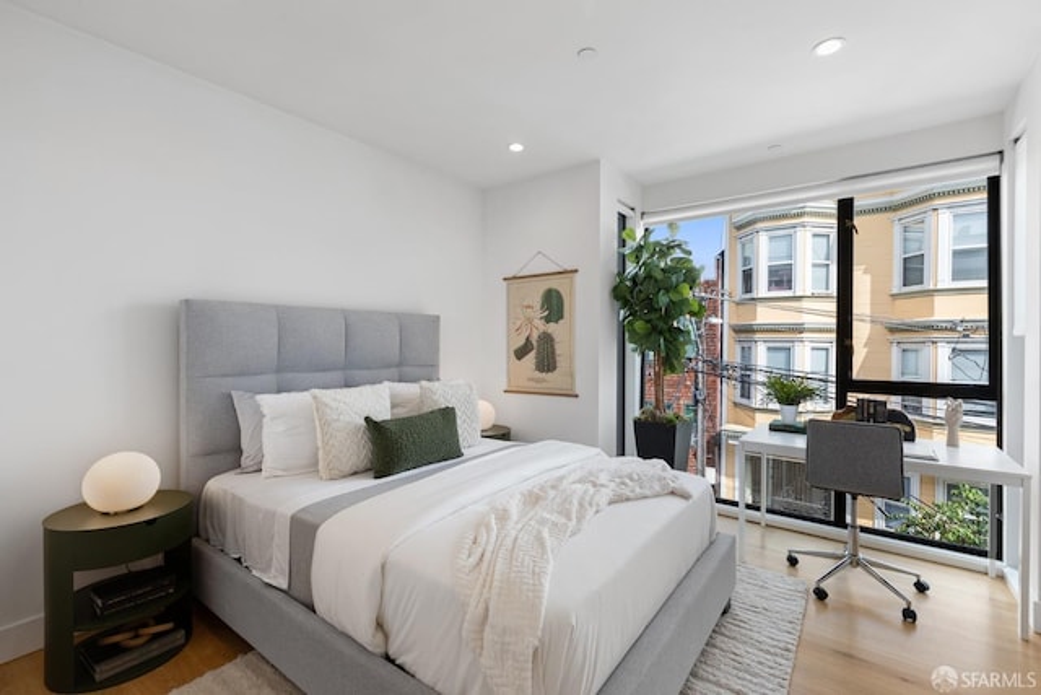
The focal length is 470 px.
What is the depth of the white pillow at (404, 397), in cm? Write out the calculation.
Edges: (404, 382), (404, 416)
Physical size ≈ 21.3 cm
Size in pixels = 416 - 382 = 34 px
Depth = focal length * physical size / size in pixels = 470 * 21.3 / 34 = 294.4 cm
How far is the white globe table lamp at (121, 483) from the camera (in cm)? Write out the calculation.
Edges: (81, 483), (160, 483)
Physical size ≈ 32.7 cm
Size in pixels = 160 - 81 = 79 px
Depth = focal length * physical size / size in pixels = 470 * 32.7 / 79 = 194.5 cm
